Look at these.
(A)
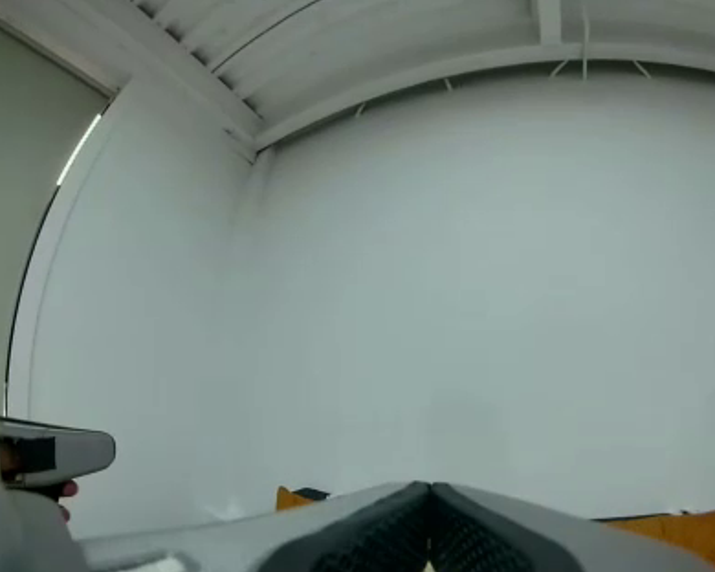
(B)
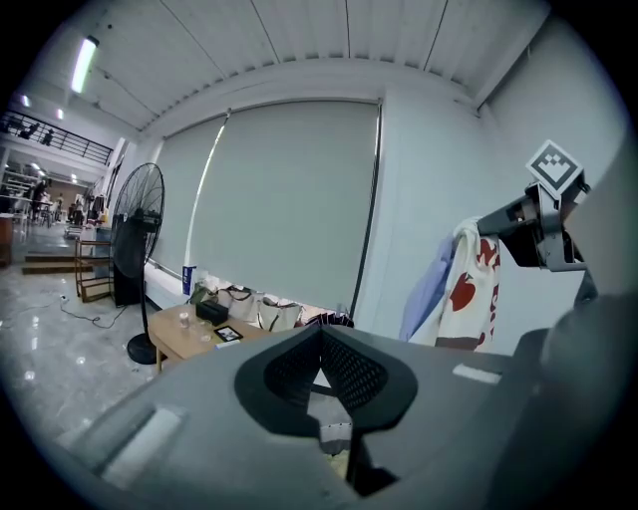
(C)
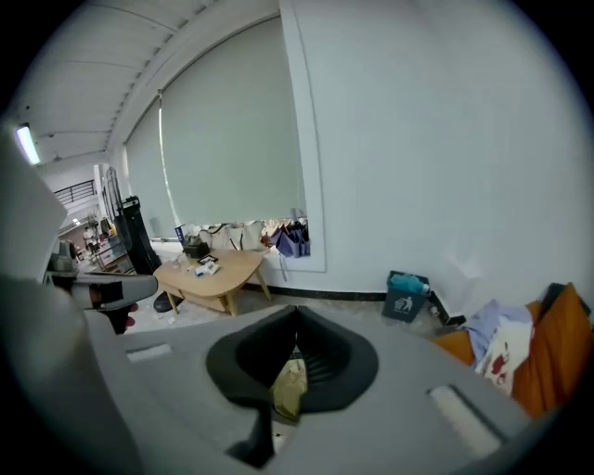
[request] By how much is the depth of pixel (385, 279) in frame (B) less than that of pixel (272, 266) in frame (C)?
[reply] 204 mm.
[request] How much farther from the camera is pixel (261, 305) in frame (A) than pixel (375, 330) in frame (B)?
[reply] 710 mm.
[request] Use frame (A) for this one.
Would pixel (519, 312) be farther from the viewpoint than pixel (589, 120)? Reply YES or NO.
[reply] NO.
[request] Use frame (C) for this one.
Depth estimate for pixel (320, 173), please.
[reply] Approx. 742 mm.
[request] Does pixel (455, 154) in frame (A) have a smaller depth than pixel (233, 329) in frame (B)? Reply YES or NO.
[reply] NO.
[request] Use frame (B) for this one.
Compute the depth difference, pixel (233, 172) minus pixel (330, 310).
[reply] Approx. 206 mm.
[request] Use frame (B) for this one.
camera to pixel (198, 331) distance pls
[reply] Approx. 695 mm.
